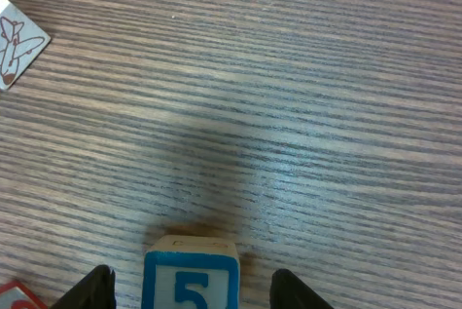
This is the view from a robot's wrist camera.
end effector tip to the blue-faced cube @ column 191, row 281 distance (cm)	0.3
